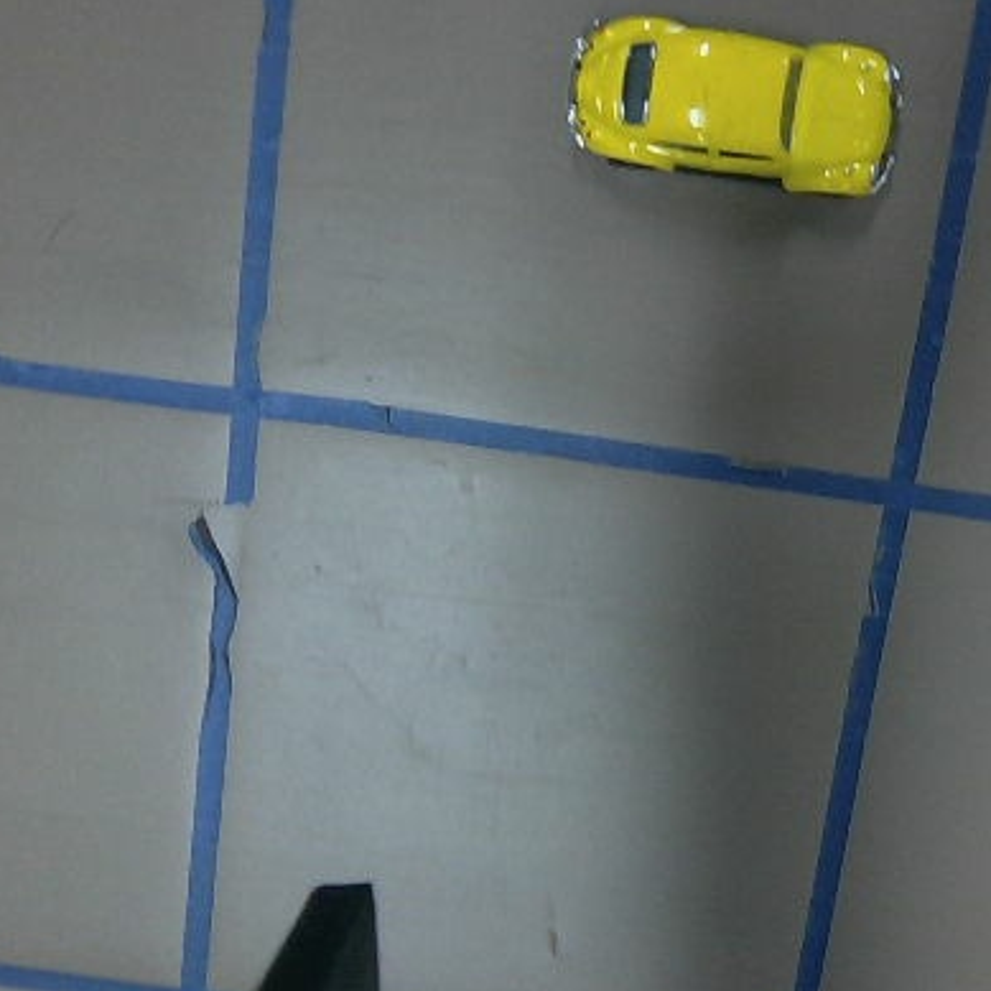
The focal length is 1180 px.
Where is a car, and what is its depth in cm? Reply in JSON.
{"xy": [666, 95], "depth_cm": 38.0}
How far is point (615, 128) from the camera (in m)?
0.39
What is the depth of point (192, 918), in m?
0.47
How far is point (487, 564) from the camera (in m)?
0.44
